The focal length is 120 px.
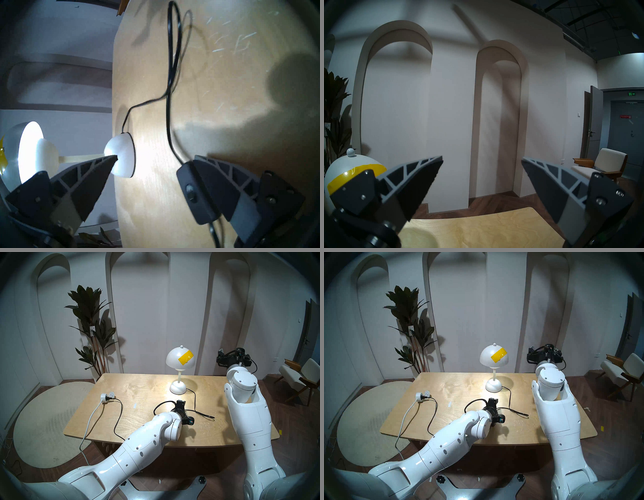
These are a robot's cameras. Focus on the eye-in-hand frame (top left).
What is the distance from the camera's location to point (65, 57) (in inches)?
62.28

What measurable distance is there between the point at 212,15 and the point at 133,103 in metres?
0.239

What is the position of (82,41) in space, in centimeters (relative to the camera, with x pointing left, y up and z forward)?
(126.0, 135.0, 169.4)

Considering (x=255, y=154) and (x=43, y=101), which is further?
(x=43, y=101)

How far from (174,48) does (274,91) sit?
0.458ft

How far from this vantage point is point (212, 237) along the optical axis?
0.336 ft

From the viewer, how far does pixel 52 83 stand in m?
1.483

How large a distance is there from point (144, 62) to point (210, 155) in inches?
8.95

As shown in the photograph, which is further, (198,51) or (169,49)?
(169,49)

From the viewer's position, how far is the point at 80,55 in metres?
1.630

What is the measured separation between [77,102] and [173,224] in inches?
75.09

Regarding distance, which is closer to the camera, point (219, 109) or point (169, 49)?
point (219, 109)

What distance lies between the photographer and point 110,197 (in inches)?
56.62

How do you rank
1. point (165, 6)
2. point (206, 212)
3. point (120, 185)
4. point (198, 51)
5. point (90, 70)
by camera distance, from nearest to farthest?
point (206, 212) < point (198, 51) < point (165, 6) < point (120, 185) < point (90, 70)

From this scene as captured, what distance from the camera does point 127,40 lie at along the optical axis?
0.379m

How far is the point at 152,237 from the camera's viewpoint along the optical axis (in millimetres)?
208

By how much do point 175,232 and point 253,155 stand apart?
158mm

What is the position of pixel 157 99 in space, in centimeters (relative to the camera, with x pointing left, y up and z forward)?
(0.3, 4.1, 20.2)

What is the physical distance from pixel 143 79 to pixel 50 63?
224.6 centimetres

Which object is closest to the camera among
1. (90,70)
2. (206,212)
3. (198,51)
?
(206,212)

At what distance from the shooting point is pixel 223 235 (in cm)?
9.4

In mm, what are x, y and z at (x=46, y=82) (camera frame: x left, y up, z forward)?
(1615, 606, 1446)

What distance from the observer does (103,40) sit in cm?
189.2
